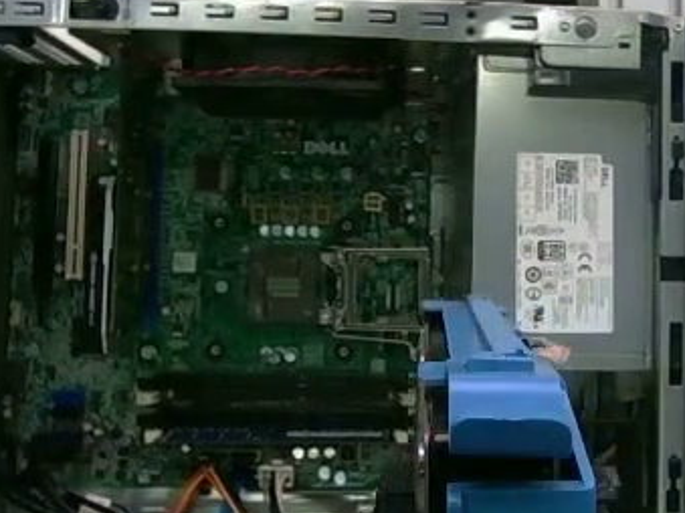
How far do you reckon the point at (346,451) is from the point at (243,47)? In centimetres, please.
25.1 centimetres
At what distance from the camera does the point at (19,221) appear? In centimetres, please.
49.1 centimetres
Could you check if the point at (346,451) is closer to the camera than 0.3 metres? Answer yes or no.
no
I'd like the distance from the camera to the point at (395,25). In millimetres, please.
326 millimetres
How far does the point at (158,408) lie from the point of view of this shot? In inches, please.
18.9 inches
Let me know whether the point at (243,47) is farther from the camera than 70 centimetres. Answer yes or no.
no
